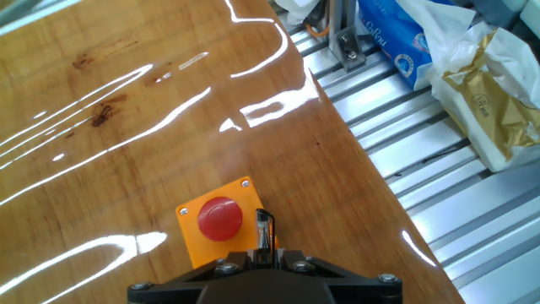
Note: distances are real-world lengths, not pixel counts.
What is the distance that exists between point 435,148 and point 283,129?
173mm

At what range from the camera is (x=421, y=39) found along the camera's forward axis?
0.433 metres

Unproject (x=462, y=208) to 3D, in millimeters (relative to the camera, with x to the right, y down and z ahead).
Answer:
(197, 62, 397)

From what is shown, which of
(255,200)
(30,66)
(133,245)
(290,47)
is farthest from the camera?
(30,66)

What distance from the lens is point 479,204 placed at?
15.62 inches

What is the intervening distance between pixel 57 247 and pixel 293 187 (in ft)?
0.891

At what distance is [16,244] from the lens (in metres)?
0.436

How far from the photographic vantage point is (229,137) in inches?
18.12

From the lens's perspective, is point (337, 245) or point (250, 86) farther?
point (250, 86)

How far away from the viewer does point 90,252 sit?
1.382 ft

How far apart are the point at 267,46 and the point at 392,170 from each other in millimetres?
230

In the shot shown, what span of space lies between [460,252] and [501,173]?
99 millimetres

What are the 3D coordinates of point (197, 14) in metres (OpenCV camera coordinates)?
(-0.108, -0.192, 0.548)

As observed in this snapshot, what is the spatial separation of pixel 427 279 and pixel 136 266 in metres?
0.298

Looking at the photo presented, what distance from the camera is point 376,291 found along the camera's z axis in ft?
0.393

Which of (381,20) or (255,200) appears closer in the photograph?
(255,200)

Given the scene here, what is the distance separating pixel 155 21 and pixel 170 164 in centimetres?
22.9

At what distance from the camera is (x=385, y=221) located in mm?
397

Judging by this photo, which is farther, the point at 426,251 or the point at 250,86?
the point at 250,86

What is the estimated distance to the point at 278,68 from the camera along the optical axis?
1.619 ft

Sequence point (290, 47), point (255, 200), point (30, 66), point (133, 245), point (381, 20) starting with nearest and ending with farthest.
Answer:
point (255, 200) → point (133, 245) → point (381, 20) → point (290, 47) → point (30, 66)

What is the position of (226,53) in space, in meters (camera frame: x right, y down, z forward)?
(-0.062, -0.128, 0.513)

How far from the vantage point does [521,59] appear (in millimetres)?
383
